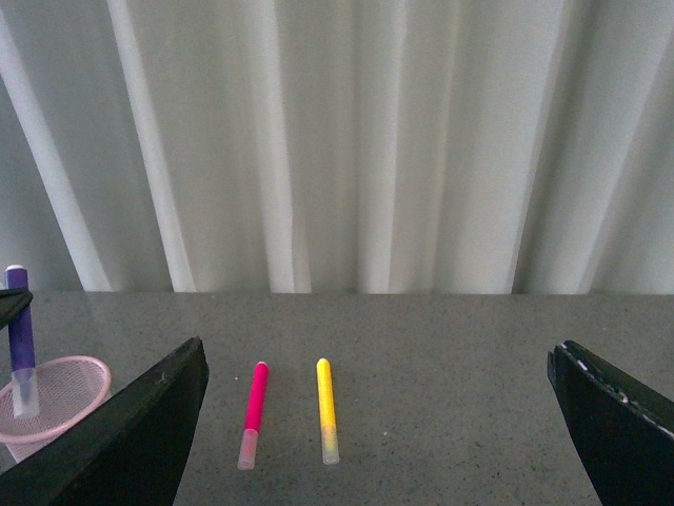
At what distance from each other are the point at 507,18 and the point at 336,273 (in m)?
0.418

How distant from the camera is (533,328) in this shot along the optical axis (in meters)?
0.580

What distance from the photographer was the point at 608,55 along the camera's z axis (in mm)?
502

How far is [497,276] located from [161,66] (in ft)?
1.799

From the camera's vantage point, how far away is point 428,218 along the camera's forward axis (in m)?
0.628

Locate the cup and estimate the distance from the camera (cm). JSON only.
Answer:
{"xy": [53, 399], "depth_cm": 37.6}

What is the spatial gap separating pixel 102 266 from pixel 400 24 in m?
0.542

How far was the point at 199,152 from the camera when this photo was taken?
567 millimetres

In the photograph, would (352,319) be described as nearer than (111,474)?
No

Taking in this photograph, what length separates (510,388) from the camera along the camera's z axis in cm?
48.2

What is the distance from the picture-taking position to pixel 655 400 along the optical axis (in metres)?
0.075

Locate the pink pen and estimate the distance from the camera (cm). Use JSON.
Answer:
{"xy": [253, 412], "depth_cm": 44.2}

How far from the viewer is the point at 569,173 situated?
58.4cm

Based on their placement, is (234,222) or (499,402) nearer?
(499,402)

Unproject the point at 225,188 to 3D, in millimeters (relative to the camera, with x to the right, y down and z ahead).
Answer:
(-165, -103, 619)

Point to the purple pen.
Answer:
(21, 339)

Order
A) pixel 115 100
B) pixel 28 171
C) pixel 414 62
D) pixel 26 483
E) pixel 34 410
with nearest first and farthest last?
1. pixel 26 483
2. pixel 34 410
3. pixel 414 62
4. pixel 115 100
5. pixel 28 171

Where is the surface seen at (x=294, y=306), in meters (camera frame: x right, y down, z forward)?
(-0.065, 0.073, 0.639)

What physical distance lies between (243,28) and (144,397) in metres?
0.515

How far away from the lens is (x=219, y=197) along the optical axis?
617 millimetres
